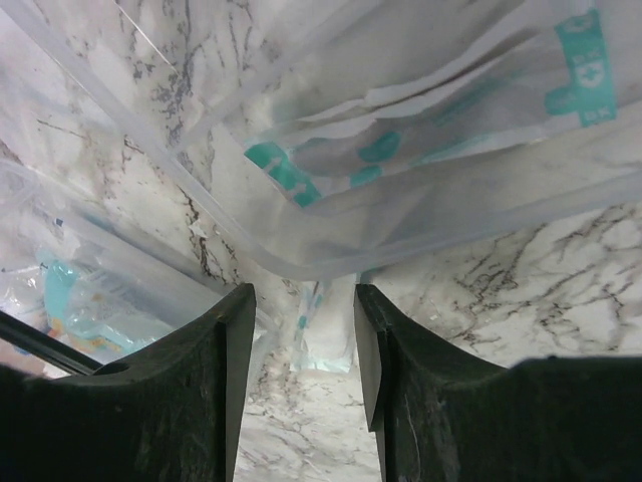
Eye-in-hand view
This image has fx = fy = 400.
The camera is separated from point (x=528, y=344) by 15.5 cm.
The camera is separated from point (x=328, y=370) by 22.5 cm.
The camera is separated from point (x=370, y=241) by 14.2 cm.
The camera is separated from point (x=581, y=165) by 9.9 cm.
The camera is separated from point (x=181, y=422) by 7.0 cm.
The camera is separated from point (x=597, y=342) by 14.2 cm.
